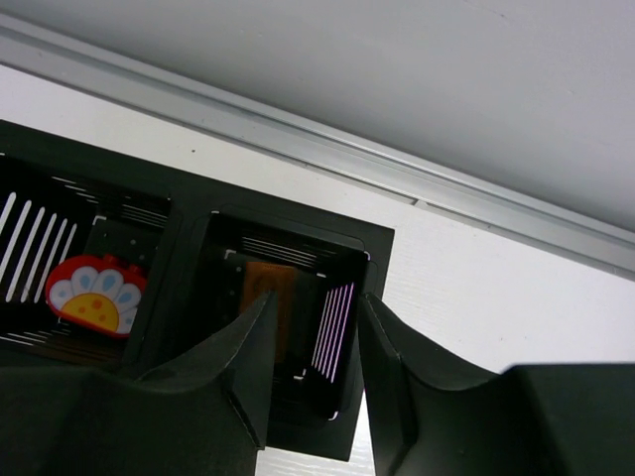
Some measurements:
Estimate the camera's range to the point at (472, 38). [mm] A rough figure will do. Spell it out. -> two hundred forty-three millimetres
Is it the point at (61, 82) or the point at (23, 347) that's closer to the camera? -> the point at (23, 347)
What is the true 3D distance from the point at (23, 347) to the point at (438, 218), in mm? A rough figure will do. Spell it out. -> two hundred ninety-six millimetres
Does the gap between the lens and the point at (505, 213) exceed 200 millimetres? -> yes
Work out how far the point at (388, 435) is from the camera's viewpoint. [mm] A rough figure will do. Spell it out. -> eighty-six millimetres
